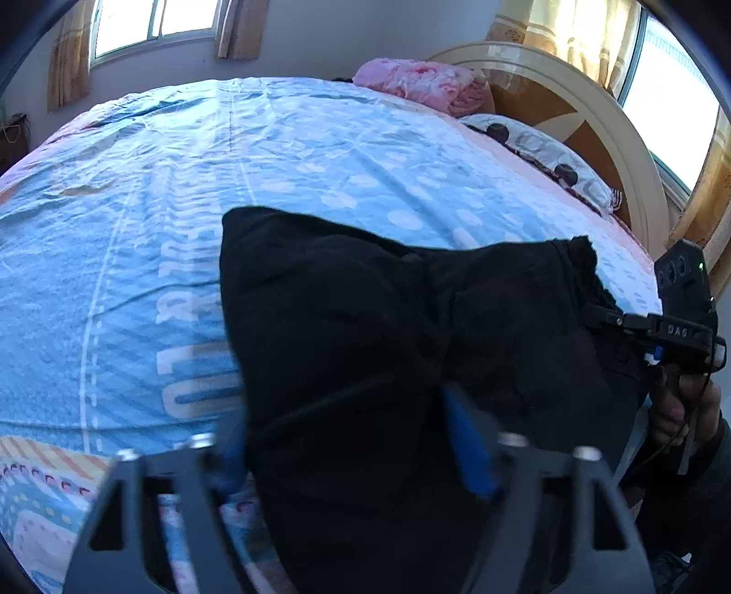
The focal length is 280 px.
(1) Give a pixel on the black pants, and its distance along the optical axis in cm.
Solution: (x=366, y=320), 9.3 cm
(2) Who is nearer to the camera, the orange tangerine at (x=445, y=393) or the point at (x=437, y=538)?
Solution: No orange tangerine visible.
(3) Find a pink quilt. Give the pixel, then the depth in cm.
Solution: (x=421, y=85), 85.4 cm
(4) Does this frame include the spotted pillow?
Solution: Yes.
(5) The point at (x=558, y=387) nearer to the lens than the blue dotted bed sheet at (x=137, y=206)?
Solution: Yes.
